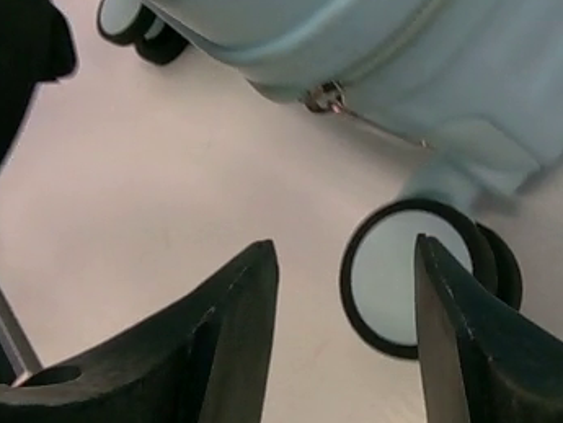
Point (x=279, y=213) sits 34.7 centimetres from the camera.
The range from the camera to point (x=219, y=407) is 9.4 centimetres.
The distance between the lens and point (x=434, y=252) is 12.9 centimetres.
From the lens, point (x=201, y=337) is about 9.2 centimetres away.
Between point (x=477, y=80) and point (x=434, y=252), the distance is 9.0 centimetres.
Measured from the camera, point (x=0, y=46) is 13.2 centimetres away.
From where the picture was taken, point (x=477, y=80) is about 19.7 centimetres away.
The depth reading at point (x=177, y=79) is 47.8 centimetres.
